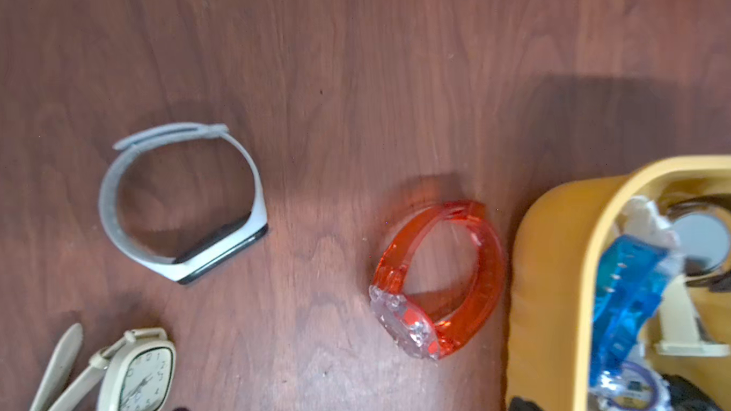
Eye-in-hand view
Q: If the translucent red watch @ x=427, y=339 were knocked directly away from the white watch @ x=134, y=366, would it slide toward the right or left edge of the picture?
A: right
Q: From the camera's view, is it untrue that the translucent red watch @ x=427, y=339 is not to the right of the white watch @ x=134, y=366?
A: yes
